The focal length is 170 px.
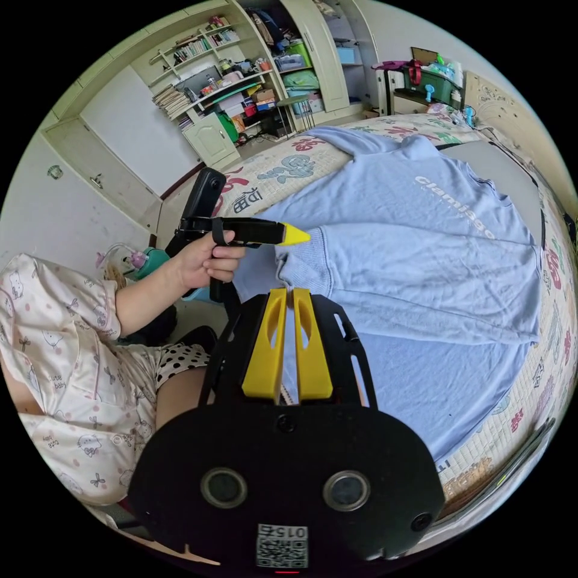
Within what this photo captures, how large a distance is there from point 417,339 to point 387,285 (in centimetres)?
15.7

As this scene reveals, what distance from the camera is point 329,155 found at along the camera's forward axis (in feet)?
2.260

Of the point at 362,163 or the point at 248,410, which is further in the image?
the point at 362,163

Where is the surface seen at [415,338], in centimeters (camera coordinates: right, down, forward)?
(31.0, 9.7, 34.0)

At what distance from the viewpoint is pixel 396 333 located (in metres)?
0.353

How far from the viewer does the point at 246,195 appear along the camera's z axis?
71.0 cm

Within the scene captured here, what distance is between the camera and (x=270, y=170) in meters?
0.740

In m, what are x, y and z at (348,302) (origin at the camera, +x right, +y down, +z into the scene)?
(0.146, 0.010, 0.396)

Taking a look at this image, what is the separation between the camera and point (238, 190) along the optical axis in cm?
73.7

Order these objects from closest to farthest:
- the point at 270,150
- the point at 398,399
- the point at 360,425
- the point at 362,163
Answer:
the point at 360,425 → the point at 398,399 → the point at 362,163 → the point at 270,150

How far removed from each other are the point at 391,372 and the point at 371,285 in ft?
0.711

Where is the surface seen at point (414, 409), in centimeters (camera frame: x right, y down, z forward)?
(30.4, 26.8, 28.8)

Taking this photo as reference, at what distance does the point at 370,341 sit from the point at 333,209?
0.436 meters

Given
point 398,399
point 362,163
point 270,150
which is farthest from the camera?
point 270,150

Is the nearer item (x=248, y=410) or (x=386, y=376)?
(x=248, y=410)

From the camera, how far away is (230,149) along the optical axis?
244.0cm

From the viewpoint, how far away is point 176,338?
5.196 feet

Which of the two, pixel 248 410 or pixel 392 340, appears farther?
pixel 392 340

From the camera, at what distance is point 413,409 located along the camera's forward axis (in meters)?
0.289

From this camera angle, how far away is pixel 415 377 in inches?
12.36

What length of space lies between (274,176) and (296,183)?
15.5 cm

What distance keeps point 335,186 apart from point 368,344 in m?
0.570

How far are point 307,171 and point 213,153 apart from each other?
3.126 m
